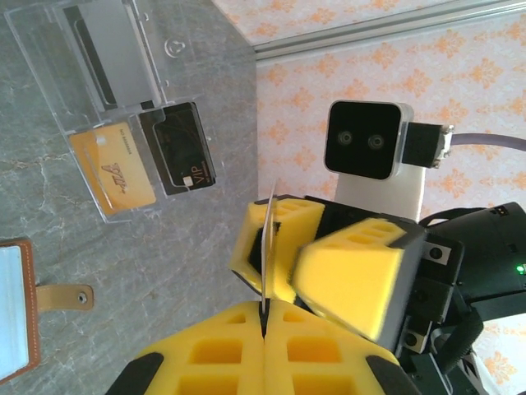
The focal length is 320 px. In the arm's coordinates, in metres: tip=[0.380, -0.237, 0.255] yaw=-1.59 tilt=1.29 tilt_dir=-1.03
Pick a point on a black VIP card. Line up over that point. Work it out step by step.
Black VIP card: pixel (185, 148)
Where the gripper would land: left of the picture
Offset right in the picture ~ 0.194 m
Offset up in the picture ~ 0.109 m
Picture right, in the arm's axes = (cos(yaw), sin(yaw)) = (cos(-1.59), sin(-1.59)) = (-0.019, -1.000)
Picture up, in the arm's axes = (-sin(yaw), cos(yaw)) = (1.000, -0.019)
Move = offset right * picture right + offset up * picture up = 0.194 * (-0.019, -1.000) + 0.109 * (1.000, -0.019) = (0.105, -0.196) m
Goal = tip + move = (0.380, -0.237) + (0.105, -0.196) = (0.485, -0.433) m
Distance to move = sqrt(0.105**2 + (-0.196)**2) = 0.222 m
Lined up already (within 0.02 m)? 0.222 >= 0.02, so no
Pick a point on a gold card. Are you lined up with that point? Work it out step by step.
Gold card: pixel (111, 169)
Where the gripper would land: left of the picture
Offset right in the picture ~ 0.152 m
Offset up in the picture ~ 0.085 m
Picture right, in the arm's axes = (cos(yaw), sin(yaw)) = (cos(-1.59), sin(-1.59)) = (-0.019, -1.000)
Picture up, in the arm's axes = (-sin(yaw), cos(yaw)) = (1.000, -0.019)
Move = offset right * picture right + offset up * picture up = 0.152 * (-0.019, -1.000) + 0.085 * (1.000, -0.019) = (0.082, -0.154) m
Goal = tip + move = (0.380, -0.237) + (0.082, -0.154) = (0.462, -0.391) m
Distance to move = sqrt(0.082**2 + (-0.154)**2) = 0.174 m
Lined up (within 0.02 m)? 0.174 >= 0.02, so no
